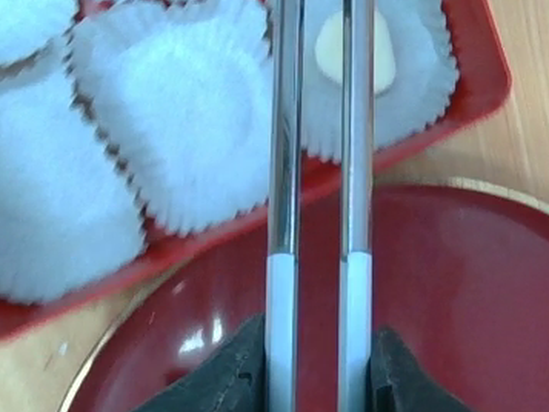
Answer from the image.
What distance is the surface at (503, 369) from the camera at?
about 30.1 cm
What's the range from the camera to the surface at (39, 117)?
about 24.7 cm
What depth does the camera see the surface at (26, 380) at?
about 27.4 cm
